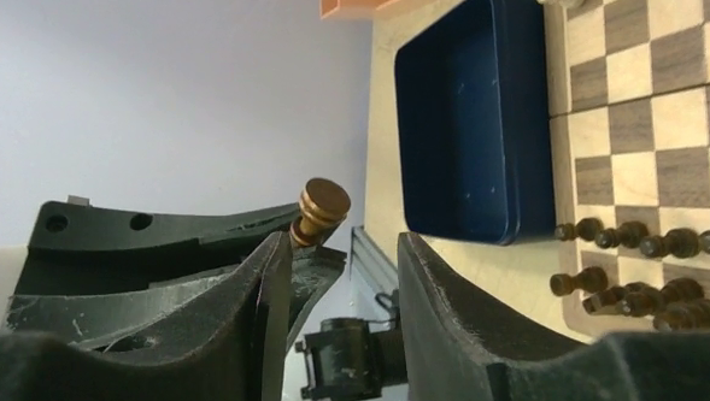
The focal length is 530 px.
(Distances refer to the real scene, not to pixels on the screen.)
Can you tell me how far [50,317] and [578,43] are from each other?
315 mm

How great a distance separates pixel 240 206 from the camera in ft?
2.55

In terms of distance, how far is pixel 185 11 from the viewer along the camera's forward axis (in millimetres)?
679

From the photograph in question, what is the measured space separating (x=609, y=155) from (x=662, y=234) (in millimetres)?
55

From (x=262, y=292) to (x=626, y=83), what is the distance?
26.9 centimetres

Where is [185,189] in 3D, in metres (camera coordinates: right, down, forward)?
(-0.244, -0.016, 0.747)

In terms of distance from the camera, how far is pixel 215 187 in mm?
760

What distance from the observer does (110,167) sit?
2.321ft

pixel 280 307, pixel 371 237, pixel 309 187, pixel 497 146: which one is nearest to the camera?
pixel 280 307

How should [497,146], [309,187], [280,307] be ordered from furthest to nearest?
[497,146] → [309,187] → [280,307]

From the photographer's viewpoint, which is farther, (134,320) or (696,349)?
(134,320)

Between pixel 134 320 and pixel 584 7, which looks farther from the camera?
pixel 584 7

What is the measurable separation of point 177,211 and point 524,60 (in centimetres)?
55.5

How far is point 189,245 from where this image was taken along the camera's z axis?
7.61 inches

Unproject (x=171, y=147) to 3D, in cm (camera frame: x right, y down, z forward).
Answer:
(-25.6, -7.4, 72.4)

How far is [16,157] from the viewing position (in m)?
0.67

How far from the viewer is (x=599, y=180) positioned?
12.42 inches

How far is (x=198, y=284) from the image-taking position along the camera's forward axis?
0.18m

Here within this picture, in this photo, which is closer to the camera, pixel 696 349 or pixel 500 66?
pixel 696 349

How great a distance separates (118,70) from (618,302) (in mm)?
644

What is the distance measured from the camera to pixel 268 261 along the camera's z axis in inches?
4.48

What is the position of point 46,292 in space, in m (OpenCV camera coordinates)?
(-0.117, 0.035, 0.196)

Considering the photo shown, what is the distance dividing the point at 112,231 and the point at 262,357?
13.3cm
